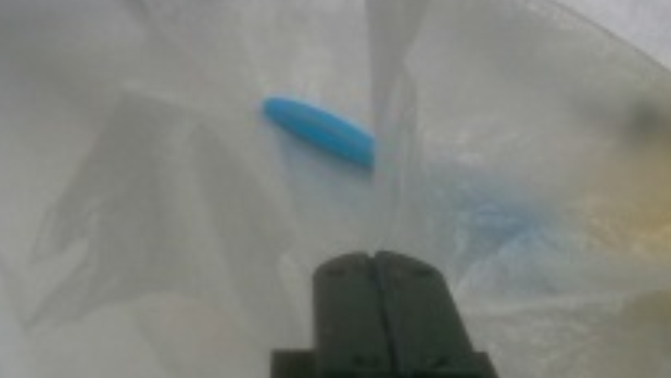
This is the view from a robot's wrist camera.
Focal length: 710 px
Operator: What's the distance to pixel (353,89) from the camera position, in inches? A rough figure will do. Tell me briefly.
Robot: 11 in or so.
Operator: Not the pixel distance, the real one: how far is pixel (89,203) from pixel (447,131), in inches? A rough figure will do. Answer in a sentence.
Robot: I get 5 in.
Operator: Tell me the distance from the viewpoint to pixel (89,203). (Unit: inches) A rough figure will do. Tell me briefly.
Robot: About 10 in from the camera.
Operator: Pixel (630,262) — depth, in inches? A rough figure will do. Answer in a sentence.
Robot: Pixel (630,262) sits about 9 in away.
